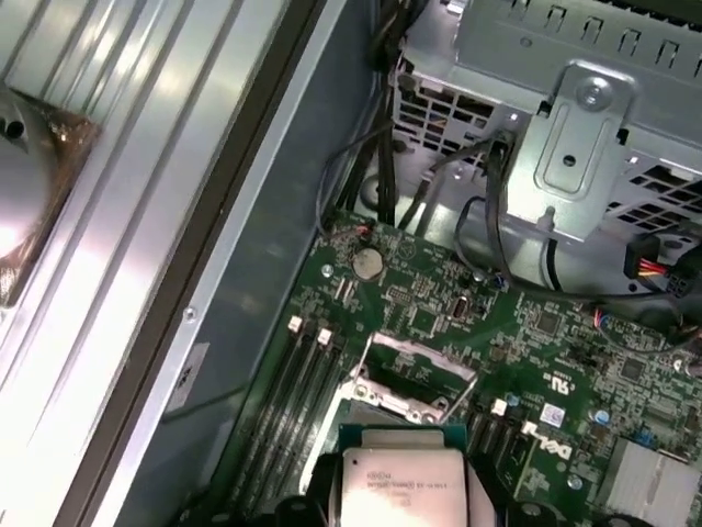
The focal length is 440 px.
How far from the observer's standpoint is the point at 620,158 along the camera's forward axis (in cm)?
21.0

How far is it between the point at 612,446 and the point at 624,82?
0.703ft

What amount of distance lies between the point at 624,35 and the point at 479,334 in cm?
18.1

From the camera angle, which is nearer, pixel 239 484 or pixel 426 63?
pixel 426 63

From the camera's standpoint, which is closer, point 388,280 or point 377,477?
point 377,477

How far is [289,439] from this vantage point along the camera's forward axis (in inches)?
11.10

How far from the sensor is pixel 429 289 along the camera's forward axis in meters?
0.289

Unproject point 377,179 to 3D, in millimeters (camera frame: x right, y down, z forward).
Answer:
(19, -62, 297)

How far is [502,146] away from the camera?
0.220 m

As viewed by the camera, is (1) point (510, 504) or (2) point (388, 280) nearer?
(1) point (510, 504)

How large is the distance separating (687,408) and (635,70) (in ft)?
0.690

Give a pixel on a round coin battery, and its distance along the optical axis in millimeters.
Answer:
[368, 261], 289 millimeters

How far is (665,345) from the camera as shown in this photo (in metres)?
0.279

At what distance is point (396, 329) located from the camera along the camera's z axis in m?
0.287

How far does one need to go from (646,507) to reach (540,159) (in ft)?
0.736

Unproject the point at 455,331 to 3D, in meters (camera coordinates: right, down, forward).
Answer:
(0.070, 0.040, 0.286)

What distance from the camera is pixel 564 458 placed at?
10.81 inches

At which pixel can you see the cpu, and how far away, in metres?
(399, 483), 0.149 metres

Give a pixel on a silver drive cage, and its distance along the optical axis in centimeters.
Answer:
(570, 121), 21.2 centimeters

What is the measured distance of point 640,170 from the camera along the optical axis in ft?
0.733
